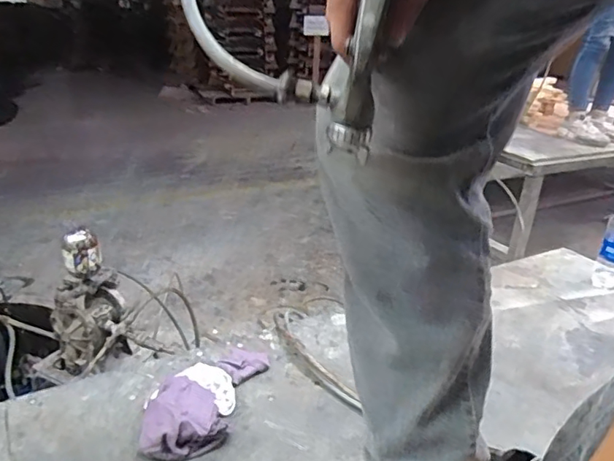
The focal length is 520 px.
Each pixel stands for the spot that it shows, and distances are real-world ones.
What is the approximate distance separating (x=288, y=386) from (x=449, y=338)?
0.525 meters

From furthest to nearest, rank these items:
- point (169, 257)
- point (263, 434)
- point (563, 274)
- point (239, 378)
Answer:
point (169, 257) → point (563, 274) → point (239, 378) → point (263, 434)

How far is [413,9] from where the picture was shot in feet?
1.105

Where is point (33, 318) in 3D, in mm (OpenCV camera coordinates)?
(-861, 278, 1631)

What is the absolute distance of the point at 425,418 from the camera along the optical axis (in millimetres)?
472

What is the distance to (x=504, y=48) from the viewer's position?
0.403 metres

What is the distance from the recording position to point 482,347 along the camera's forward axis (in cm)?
49.4

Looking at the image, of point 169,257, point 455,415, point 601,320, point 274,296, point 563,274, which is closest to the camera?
point 455,415

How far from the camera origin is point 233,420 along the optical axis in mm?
834

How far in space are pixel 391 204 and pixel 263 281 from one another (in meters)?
2.046

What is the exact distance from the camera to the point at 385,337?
1.514 feet

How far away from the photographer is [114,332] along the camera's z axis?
1193mm

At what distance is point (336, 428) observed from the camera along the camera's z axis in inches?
32.48

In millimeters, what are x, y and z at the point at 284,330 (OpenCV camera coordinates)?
(-47, 207, 1070)

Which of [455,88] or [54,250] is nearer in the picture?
[455,88]

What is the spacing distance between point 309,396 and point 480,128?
0.617m

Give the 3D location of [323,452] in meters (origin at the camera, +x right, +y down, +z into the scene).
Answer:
(0.026, 0.339, 0.782)

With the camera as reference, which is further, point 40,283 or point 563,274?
point 40,283

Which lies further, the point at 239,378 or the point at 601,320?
the point at 601,320

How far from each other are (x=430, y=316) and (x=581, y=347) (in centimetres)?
79.7

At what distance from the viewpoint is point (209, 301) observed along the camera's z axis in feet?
7.320

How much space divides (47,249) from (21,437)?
2036 mm

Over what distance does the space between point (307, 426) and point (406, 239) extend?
51.3cm
